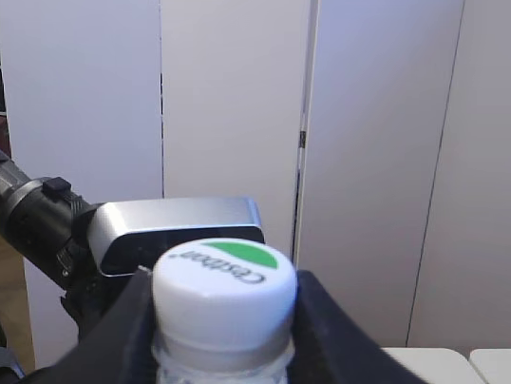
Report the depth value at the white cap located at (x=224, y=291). 9.4 cm
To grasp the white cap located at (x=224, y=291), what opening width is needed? 2.9 cm
